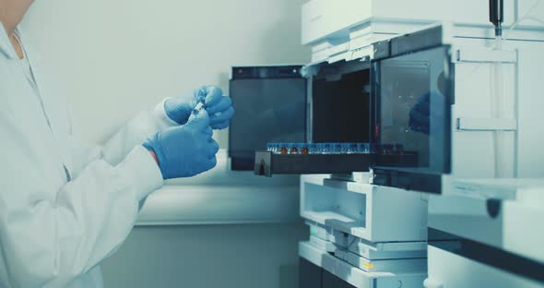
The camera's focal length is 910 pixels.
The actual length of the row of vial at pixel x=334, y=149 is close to 0.8 feet.
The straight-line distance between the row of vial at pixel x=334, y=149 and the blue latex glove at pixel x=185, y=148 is 0.9 feet.
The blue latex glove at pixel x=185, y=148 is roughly 0.3 feet across.
